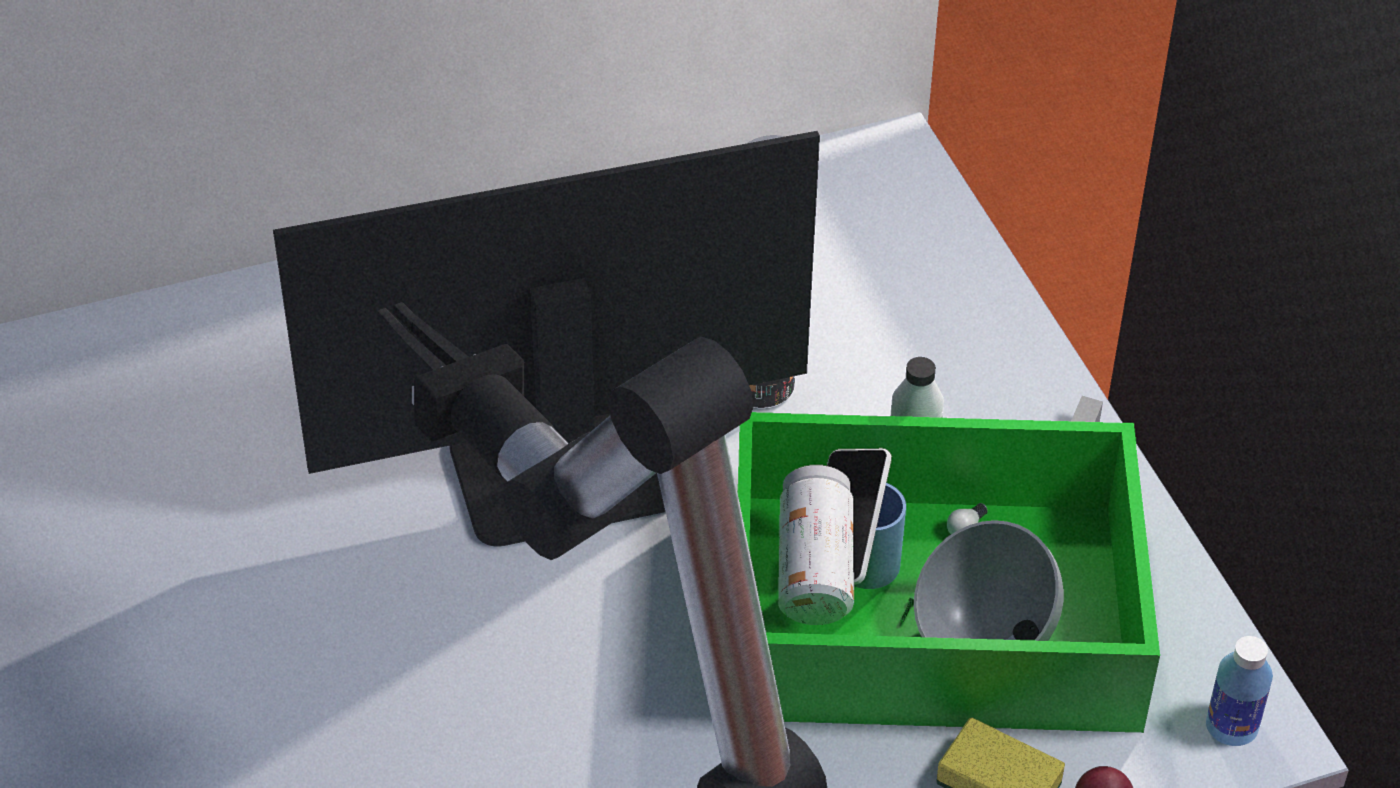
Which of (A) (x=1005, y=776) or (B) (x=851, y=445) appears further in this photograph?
(B) (x=851, y=445)

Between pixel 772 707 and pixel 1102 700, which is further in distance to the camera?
pixel 1102 700

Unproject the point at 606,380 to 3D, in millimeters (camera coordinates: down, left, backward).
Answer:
(-14, 96, -2693)

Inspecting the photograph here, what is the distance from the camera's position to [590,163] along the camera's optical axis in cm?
306.8

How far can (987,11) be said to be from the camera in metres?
4.736

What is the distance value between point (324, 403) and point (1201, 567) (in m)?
0.906

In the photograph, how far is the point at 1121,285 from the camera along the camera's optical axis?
423.9cm

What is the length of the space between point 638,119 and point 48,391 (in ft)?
2.413

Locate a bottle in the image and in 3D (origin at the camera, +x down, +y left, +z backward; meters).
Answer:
(1240,693), at (0.282, -0.510, -2.480)

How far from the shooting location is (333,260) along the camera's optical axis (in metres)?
2.474

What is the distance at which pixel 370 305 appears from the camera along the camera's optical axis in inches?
99.51

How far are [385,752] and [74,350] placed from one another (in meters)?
0.667

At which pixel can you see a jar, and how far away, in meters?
(816, 546), 2.510 meters

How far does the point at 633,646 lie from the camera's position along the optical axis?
8.583 ft

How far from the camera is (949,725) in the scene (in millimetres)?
2549

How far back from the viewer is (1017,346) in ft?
9.569

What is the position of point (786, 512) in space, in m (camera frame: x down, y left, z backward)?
(0.115, -0.084, -2.552)

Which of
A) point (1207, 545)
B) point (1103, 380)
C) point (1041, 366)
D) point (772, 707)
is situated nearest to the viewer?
point (772, 707)

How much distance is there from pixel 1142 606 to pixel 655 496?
1.753 ft
